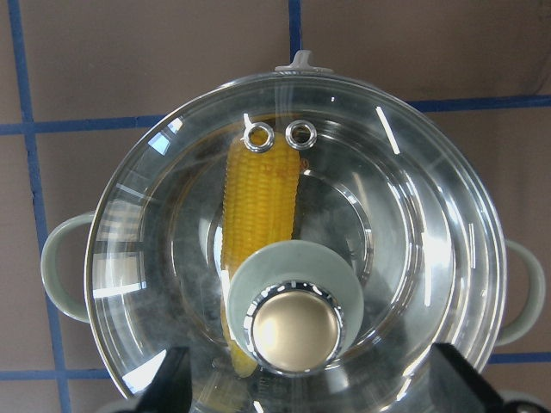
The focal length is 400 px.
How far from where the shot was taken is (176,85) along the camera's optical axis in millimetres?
345

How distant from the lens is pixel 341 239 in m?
0.328

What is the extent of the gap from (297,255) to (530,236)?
0.274 metres

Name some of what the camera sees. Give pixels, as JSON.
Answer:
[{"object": "glass", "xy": [263, 198]}]

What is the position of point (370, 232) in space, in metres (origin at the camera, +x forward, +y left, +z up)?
(0.322, -0.073, -0.023)

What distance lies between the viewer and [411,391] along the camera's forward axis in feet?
0.817

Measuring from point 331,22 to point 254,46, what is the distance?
0.068 m

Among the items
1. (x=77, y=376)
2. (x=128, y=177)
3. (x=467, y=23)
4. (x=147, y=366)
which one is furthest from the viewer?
(x=77, y=376)

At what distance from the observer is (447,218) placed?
23.7 cm

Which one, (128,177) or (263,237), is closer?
(128,177)

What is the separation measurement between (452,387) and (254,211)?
0.540 feet

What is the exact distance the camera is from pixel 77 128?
0.352m

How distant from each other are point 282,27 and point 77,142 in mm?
207

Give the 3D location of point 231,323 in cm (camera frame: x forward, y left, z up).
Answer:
(19.7, 2.5, -5.9)

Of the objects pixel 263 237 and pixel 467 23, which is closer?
pixel 263 237

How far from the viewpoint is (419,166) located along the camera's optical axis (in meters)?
0.233

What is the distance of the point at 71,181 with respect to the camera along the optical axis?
0.359 metres

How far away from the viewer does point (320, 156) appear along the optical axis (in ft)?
0.981
